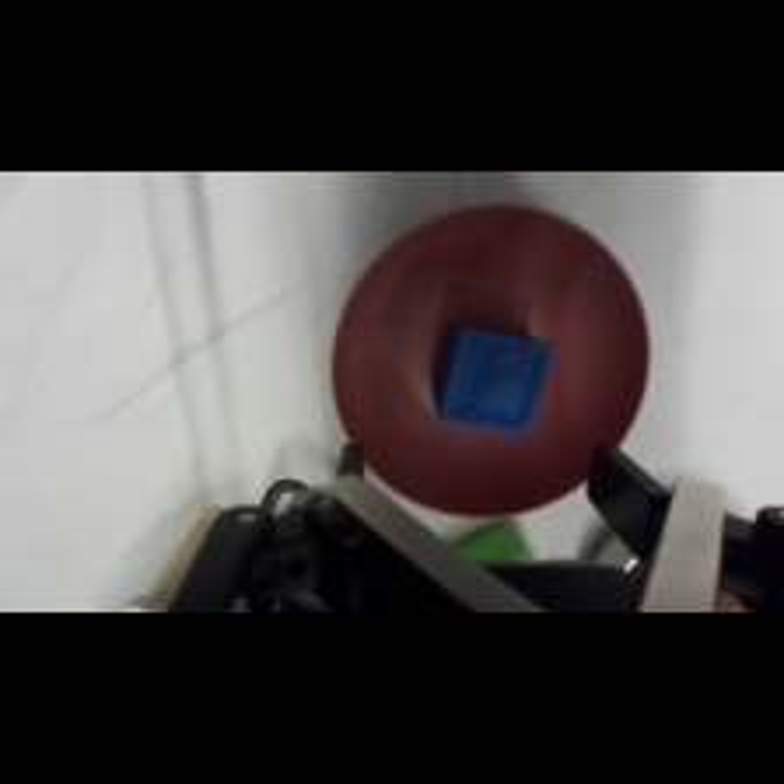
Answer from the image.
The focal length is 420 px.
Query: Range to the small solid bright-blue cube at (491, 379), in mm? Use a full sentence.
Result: Looking through the camera, the small solid bright-blue cube at (491, 379) is about 255 mm away.
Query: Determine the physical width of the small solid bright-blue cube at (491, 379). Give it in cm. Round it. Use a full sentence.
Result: Measured across, the small solid bright-blue cube at (491, 379) comes to 6 cm.
